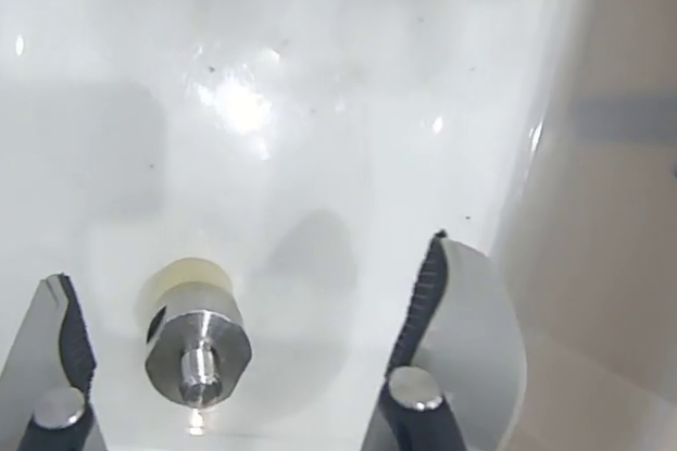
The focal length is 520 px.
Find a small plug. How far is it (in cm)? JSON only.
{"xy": [192, 353], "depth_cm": 11.7}
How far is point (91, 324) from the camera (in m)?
0.16
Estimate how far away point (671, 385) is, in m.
0.12
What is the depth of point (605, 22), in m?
0.14
